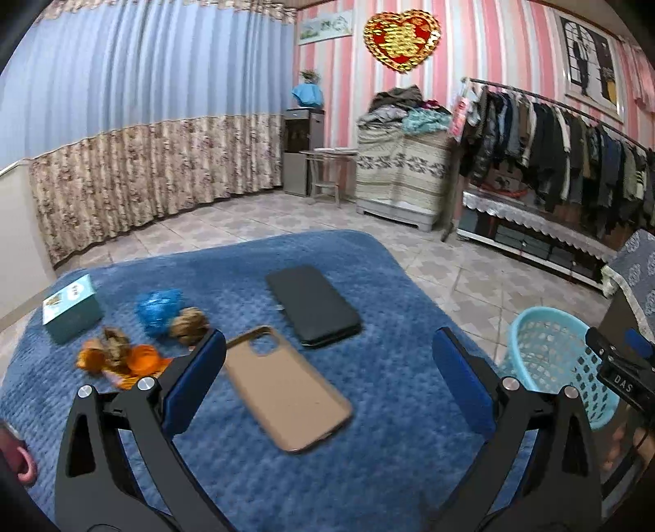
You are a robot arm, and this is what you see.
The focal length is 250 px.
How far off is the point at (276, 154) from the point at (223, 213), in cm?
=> 108.0 cm.
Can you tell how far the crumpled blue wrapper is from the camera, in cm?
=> 23.9 cm.
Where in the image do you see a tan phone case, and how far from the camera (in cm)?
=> (287, 389), 21.8 cm
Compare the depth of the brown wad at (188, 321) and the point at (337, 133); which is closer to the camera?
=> The brown wad at (188, 321).
